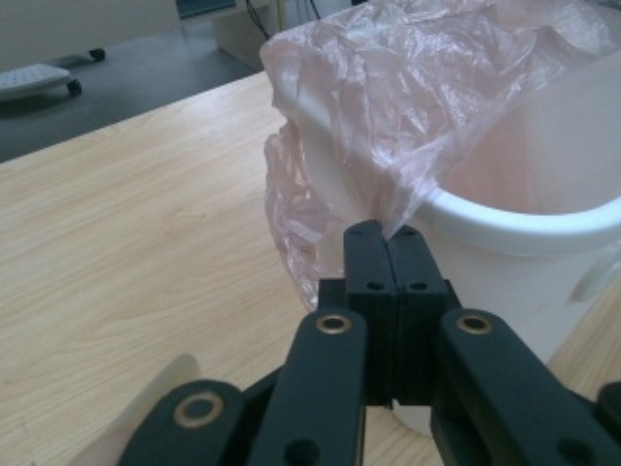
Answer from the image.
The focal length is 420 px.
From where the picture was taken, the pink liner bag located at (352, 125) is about 12 centimetres away.
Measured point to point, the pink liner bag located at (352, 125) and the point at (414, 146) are 2 centimetres apart.
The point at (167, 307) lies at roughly 27 centimetres from the camera.
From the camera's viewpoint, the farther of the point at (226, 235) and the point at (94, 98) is the point at (94, 98).
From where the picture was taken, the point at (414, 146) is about 11 centimetres away.
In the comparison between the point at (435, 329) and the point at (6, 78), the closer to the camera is the point at (435, 329).
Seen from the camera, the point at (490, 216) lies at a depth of 9 centimetres.
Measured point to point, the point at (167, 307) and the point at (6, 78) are 184 centimetres apart.
